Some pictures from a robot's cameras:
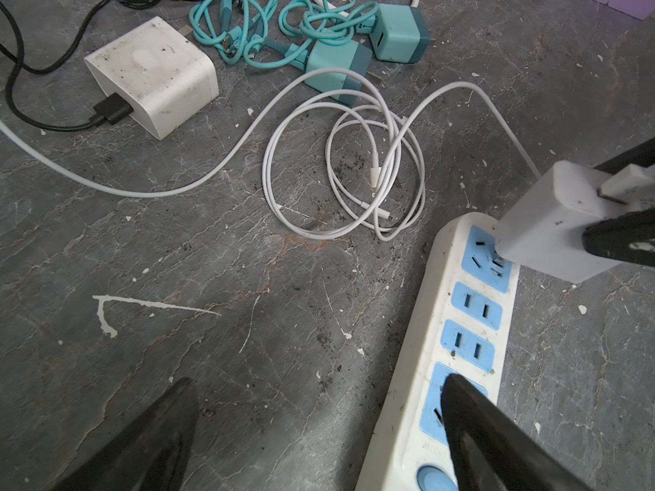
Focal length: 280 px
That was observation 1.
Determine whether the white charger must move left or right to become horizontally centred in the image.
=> right
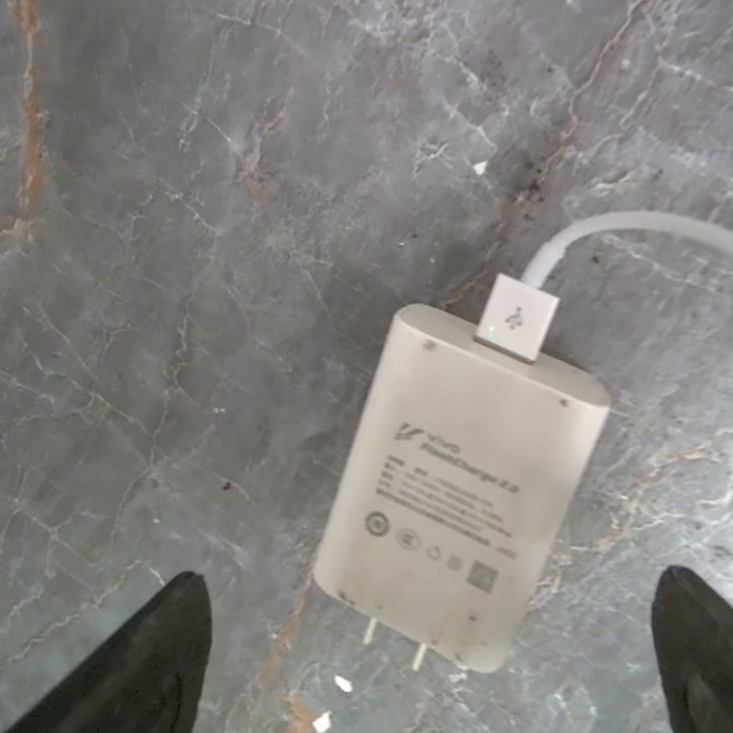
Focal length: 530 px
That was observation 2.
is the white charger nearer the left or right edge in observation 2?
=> right
